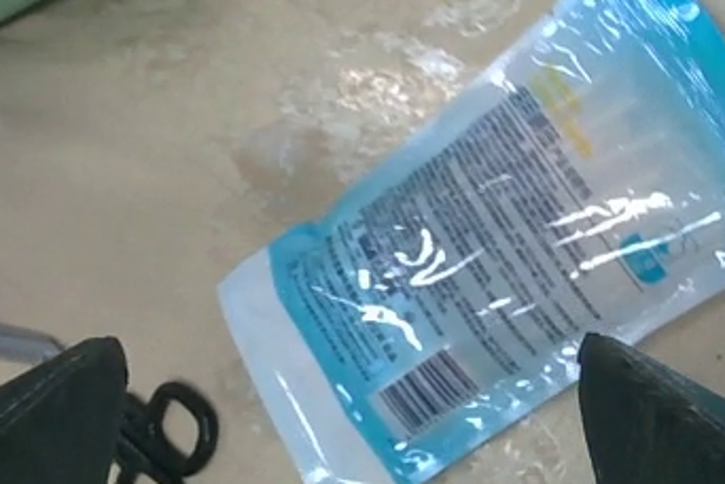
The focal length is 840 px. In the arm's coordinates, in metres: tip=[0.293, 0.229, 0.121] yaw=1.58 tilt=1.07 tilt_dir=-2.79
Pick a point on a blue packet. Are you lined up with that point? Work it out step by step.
Blue packet: at (613, 175)
Where the gripper would land if it went straight down: (535, 351)
Gap right in the picture ≈ 0.022 m
Gap up in the picture ≈ 0.049 m
Picture right, in the arm's axes = (cos(yaw), sin(yaw)) = (cos(1.58), sin(1.58)) = (-0.009, 1.000)
Picture up, in the arm's axes = (-sin(yaw), cos(yaw)) = (-1.000, -0.009)
Move = gap right × picture right + gap up × picture up = 0.022 × (-0.009, 1.000) + 0.049 × (-1.000, -0.009) = (-0.049, 0.022) m
New position = tip + move = (0.293, 0.229) + (-0.049, 0.022) = (0.244, 0.251) m
Distance to move = √((-0.049)² + 0.022²) = 0.054 m
Lined up (within 0.02 m)? 0.054 ≥ 0.02, so no
